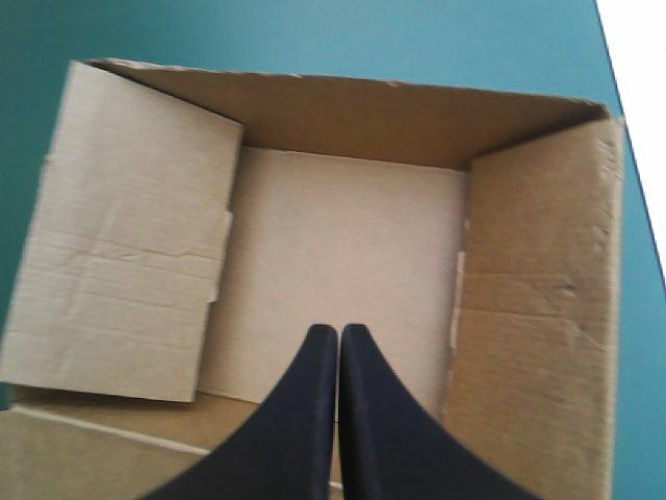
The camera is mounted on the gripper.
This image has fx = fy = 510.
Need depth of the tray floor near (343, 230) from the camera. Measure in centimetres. 36.3
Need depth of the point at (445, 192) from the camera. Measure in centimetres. 36.0
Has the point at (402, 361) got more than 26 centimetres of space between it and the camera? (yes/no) yes
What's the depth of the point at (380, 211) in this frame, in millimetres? 363
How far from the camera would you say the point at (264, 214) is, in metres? 0.374
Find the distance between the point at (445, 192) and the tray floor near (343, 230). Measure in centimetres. 7.6
